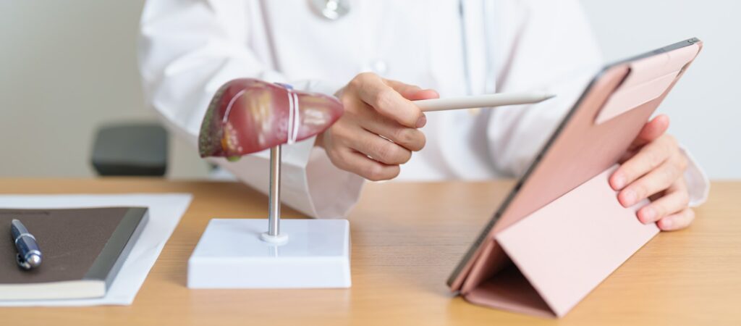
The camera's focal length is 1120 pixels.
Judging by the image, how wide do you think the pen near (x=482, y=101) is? 9 mm.
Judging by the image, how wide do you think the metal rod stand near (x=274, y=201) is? 9 mm.
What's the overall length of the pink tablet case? 249 mm.
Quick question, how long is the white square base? 124 mm.
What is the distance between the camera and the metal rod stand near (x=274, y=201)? 901 mm.
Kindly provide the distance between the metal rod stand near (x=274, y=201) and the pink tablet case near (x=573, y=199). 240 mm.
